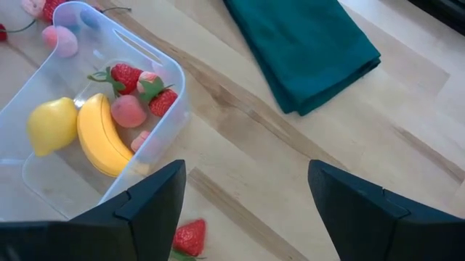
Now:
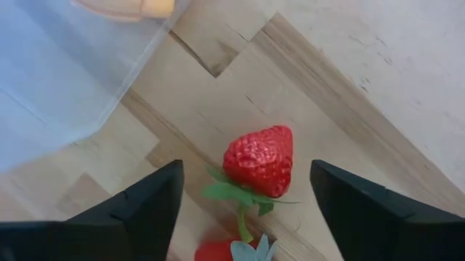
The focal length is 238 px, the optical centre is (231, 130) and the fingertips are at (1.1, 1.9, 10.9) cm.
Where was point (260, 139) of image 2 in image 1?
[186, 228]
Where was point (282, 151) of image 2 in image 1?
[196, 233]
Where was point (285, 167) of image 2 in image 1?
[197, 240]
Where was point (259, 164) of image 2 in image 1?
[184, 240]
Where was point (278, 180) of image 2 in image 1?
[194, 247]
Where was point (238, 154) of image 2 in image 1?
[176, 236]
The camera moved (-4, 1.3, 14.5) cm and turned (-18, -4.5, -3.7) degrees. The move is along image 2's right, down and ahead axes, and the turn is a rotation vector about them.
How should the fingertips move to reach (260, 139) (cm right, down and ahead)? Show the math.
In image 1: (186, 228)
Lens distortion: small
Without the rotation = (186, 228) rotated by (18, 4.5, 3.7) degrees = (204, 145)
Disparity in x = 204 - 260 = -56 px
Pixels from centre = 204 - 231 = -27 px
Depth = (focal length · move right - pixels from centre · move ahead) / disparity = (238 · (-4) - (-27) · 14.5) / (-56) = (-952 - (-391.5)) / (-56) = -560.5 / (-56) = 10.0 cm
Right of the camera = (x - centre x) · depth / focal length = (260 - 231) · 10.0 / 238 = 1.2 cm
Down from the camera = (y - centre y) · depth / focal length = (139 - 130) · 10.0 / 238 = 0.4 cm
Offset = (right, down, depth) - fingertips = (1.2, 0.4, 10.0) - (1.1, 1.9, 10.9) = (0.1, -1.5, -0.9) cm
Between the fingers? maybe
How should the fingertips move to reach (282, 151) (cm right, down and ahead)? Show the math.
In image 1: (196, 233)
Lens distortion: small
Without the rotation = (196, 233) rotated by (18, 4.5, 3.7) degrees = (213, 150)
Disparity in x = 213 - 282 = -69 px
Pixels from centre = 213 - 231 = -18 px
Depth = (focal length · move right - pixels from centre · move ahead) / disparity = (238 · (-4) - (-18) · 14.5) / (-69) = (-952 - (-261)) / (-69) = -691 / (-69) = 10.0 cm
Right of the camera = (x - centre x) · depth / focal length = (282 - 231) · 10.0 / 238 = 2.1 cm
Down from the camera = (y - centre y) · depth / focal length = (151 - 130) · 10.0 / 238 = 0.9 cm
Offset = (right, down, depth) - fingertips = (2.1, 0.9, 10.0) - (1.1, 1.9, 10.9) = (1.0, -1.0, -0.9) cm
Between the fingers? maybe
